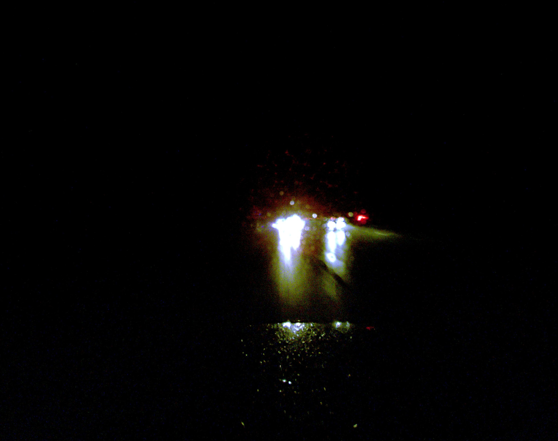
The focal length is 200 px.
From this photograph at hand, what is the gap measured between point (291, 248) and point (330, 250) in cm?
216

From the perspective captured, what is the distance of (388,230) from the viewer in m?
18.5

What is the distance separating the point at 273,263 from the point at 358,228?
20082 mm

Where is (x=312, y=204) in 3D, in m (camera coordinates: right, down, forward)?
(0.46, -0.27, 2.80)

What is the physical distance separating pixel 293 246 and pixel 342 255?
11.4ft

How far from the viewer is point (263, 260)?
26.8 feet

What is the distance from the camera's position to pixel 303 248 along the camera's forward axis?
1116cm

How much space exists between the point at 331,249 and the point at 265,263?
442 cm

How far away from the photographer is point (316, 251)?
9.75 m

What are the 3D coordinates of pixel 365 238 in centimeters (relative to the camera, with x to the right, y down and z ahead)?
(682, 124, 1569)

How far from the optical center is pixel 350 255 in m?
8.54

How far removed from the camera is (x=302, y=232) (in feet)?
74.3

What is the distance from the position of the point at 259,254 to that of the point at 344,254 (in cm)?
395

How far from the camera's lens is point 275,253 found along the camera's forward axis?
9612 millimetres

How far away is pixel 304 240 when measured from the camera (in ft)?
47.5

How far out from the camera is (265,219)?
216 feet

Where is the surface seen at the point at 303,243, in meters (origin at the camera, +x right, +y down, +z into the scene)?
(1.57, 1.38, 13.29)
